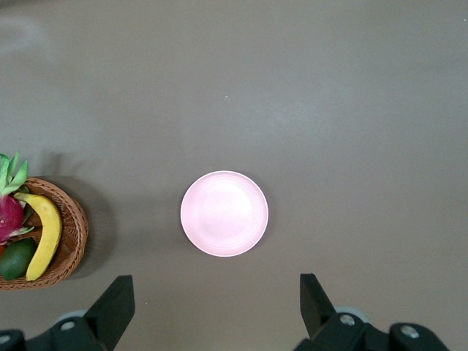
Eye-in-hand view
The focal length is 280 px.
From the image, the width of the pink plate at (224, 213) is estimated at 20.0 cm.
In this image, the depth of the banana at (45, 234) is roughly 60.5 cm.
